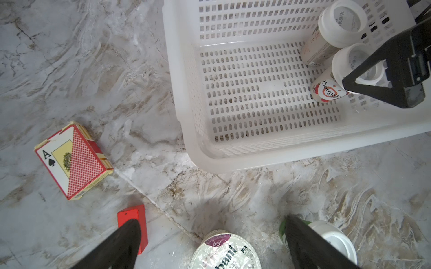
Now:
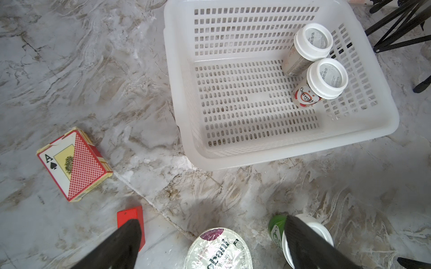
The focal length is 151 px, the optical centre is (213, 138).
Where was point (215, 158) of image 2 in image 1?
[222, 159]
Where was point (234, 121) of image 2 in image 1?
[243, 113]
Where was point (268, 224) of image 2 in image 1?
[279, 227]
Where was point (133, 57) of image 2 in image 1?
[133, 43]
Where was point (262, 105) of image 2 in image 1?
[275, 95]
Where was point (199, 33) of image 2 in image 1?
[204, 12]
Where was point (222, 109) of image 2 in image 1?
[230, 101]
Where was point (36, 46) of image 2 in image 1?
[30, 33]
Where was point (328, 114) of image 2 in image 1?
[352, 105]
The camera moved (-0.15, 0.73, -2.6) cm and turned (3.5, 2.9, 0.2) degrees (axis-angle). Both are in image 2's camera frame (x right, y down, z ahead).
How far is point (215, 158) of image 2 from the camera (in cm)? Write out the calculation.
Same point in image 1: (222, 159)
Lens distortion: small
Corrected for the turn = (222, 159) rotated by (-3.5, -2.9, -0.2) degrees = (214, 168)
Parallax in y = 168 - 158 = 10 px
Pixels from centre = 168 - 138 = 30 px
Depth = (focal length * move down - pixels from centre * move ahead) / parallax = (151 * 0.73 - 30 * (-2.6)) / 10 = (110.23 - (-78)) / 10 = 188.23 / 10 = 18.8 cm
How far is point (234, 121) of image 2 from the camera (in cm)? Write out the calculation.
Same point in image 1: (243, 113)
Lens distortion: small
Corrected for the turn = (243, 113) rotated by (-3.5, -2.9, -0.2) degrees = (235, 122)
Parallax in x = 235 - 234 = 1 px, too small to triangulate
Estimated depth ≈ 30.6 cm
